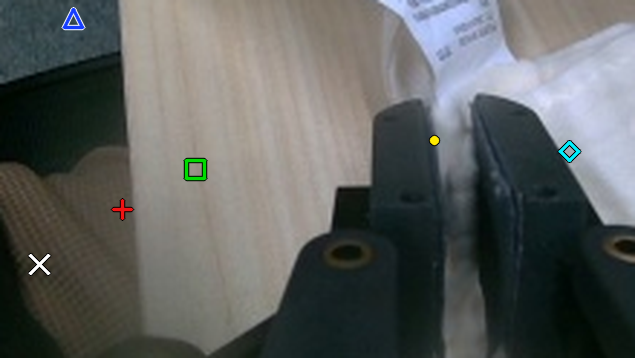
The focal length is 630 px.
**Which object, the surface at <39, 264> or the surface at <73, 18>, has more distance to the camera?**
The surface at <73, 18>.

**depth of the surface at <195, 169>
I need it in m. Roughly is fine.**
0.13 m.

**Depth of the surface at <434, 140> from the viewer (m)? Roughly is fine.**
0.09 m.

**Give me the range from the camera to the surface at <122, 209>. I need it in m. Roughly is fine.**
0.24 m.

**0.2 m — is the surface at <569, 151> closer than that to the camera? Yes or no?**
Yes.

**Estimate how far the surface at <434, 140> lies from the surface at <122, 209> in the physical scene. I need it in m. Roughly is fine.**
0.17 m.

